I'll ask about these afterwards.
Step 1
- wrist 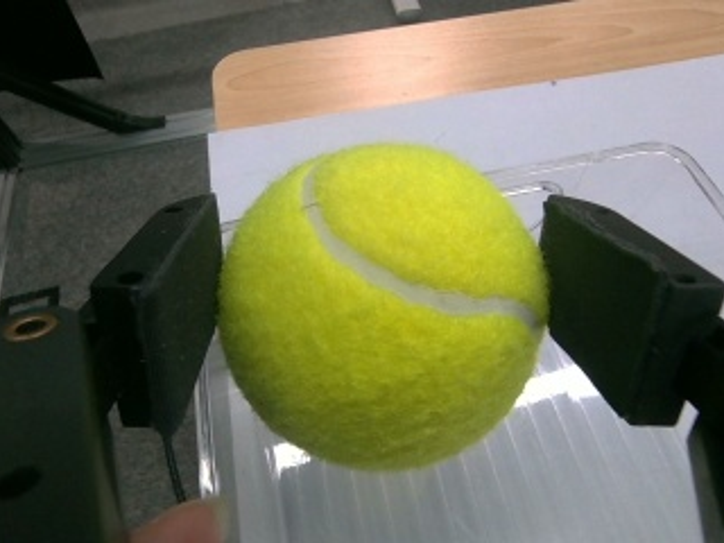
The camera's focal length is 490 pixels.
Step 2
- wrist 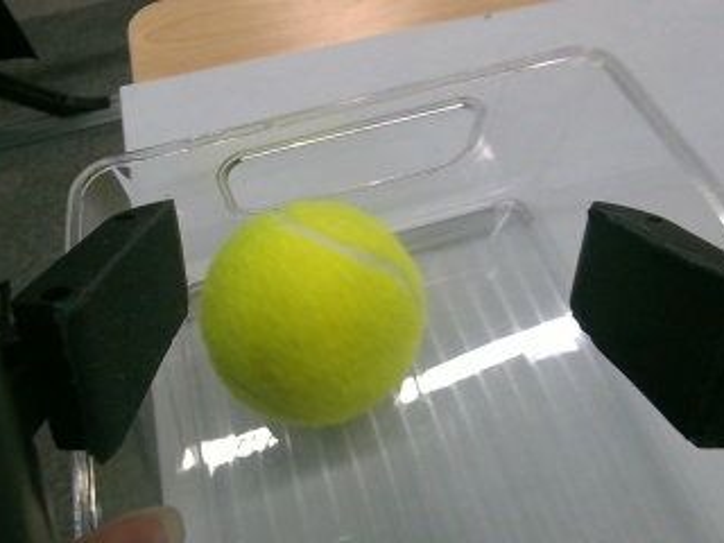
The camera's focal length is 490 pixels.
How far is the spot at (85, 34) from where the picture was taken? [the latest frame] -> 1.299 m
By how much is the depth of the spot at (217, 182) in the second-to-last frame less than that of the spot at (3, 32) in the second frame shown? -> 0.756 m
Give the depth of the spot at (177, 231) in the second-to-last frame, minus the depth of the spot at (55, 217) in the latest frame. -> -0.921 m
